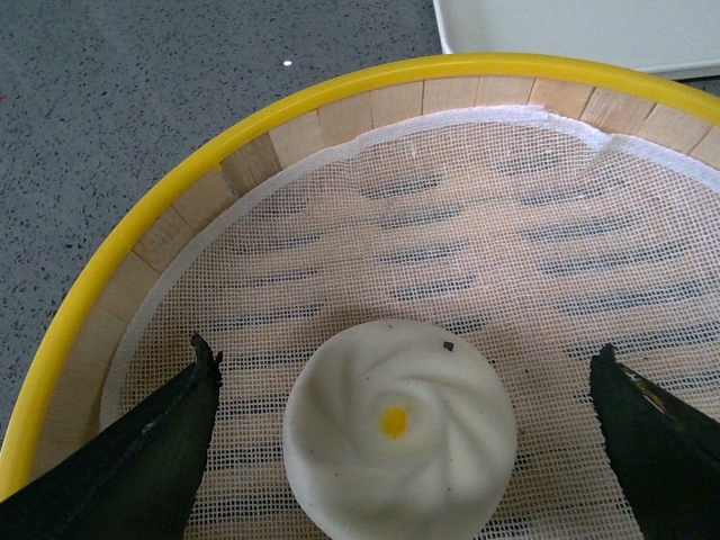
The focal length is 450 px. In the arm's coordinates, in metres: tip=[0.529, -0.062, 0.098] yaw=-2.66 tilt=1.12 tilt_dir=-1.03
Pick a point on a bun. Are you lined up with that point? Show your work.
Bun: at (399, 432)
Where the gripper would land, going straight down: (398, 372)
Gap right in the picture ≈ 0.000 m
Gap up in the picture ≈ -0.013 m
Picture right, in the arm's axes = (cos(yaw), sin(yaw)) = (cos(-2.66), sin(-2.66)) = (-0.886, -0.463)
Picture up, in the arm's axes = (-sin(yaw), cos(yaw)) = (0.463, -0.886)
Move = gap right * picture right + gap up * picture up = 0.000 * (-0.886, -0.463) + (-0.013) * (0.463, -0.886) = (-0.006, 0.012) m
Target = tip + move = (0.529, -0.062) + (-0.006, 0.012) = (0.523, -0.050) m
Length of the move = sqrt((-0.006)^2 + 0.012^2) = 0.013 m
Lined up (within 0.02 m)? 0.013 < 0.02, so yes
